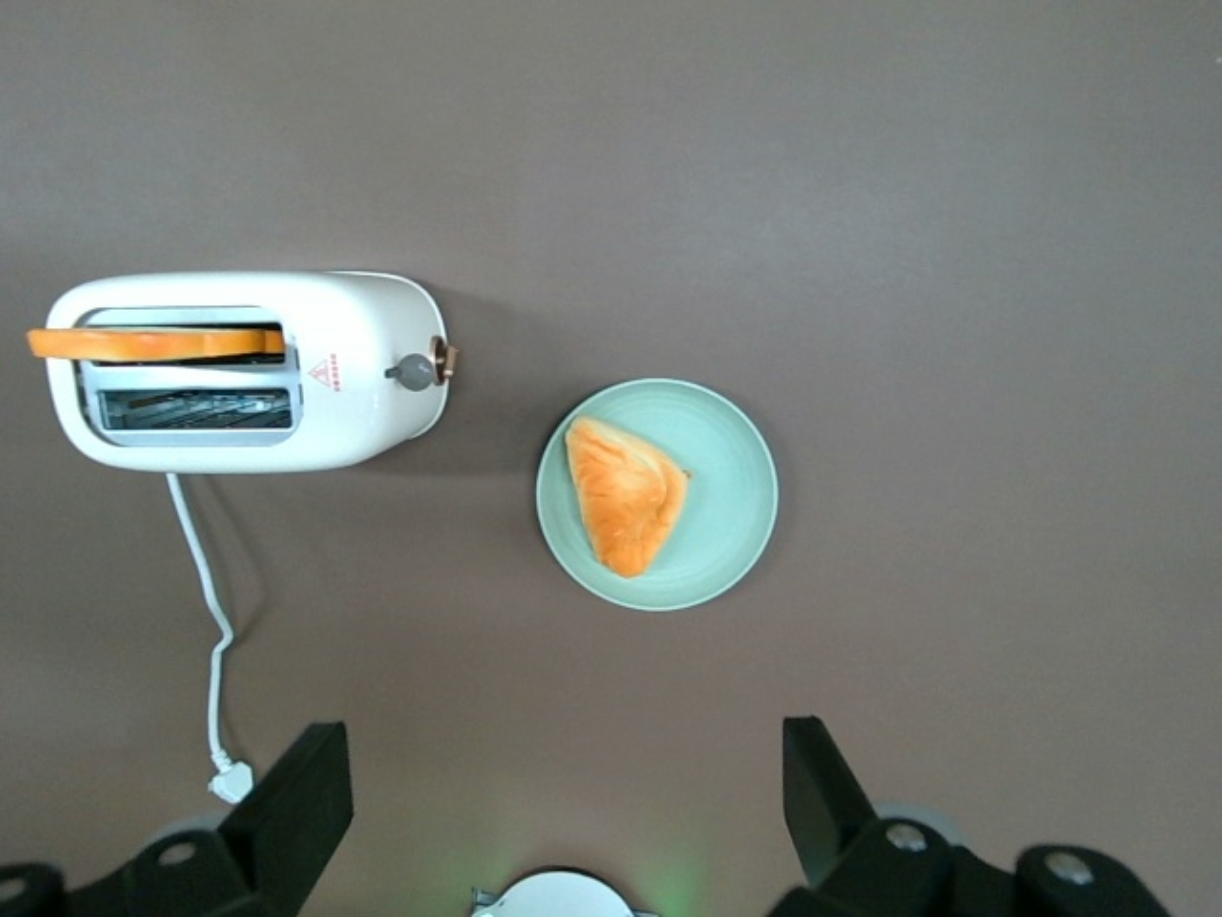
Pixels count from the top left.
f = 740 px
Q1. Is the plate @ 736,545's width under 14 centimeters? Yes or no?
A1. No

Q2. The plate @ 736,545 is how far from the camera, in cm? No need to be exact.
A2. Approximately 62 centimeters

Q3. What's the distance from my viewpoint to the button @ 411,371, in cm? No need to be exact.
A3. Approximately 48 centimeters

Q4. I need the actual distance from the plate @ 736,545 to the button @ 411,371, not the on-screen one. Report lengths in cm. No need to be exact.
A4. Approximately 30 centimeters

